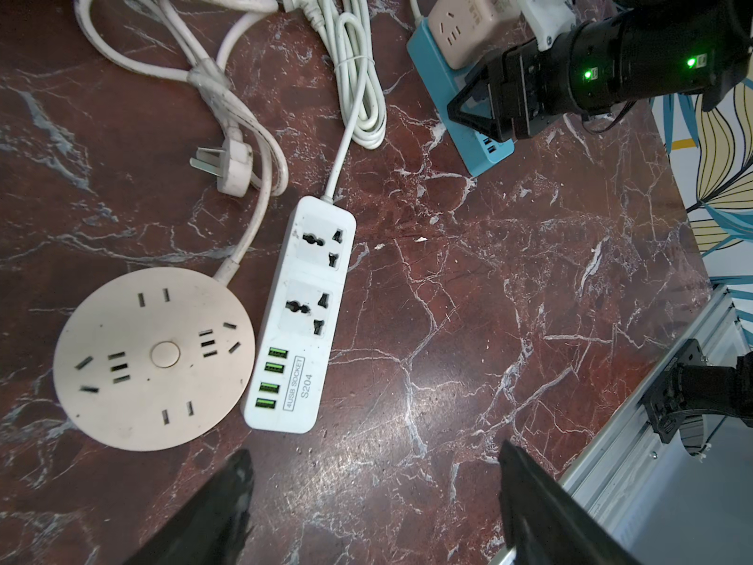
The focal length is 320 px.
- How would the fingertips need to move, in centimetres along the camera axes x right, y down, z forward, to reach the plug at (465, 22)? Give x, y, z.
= (8.2, -27.6, 19.9)
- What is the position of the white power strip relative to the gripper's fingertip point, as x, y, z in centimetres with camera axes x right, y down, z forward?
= (-4.9, -5.6, 14.0)
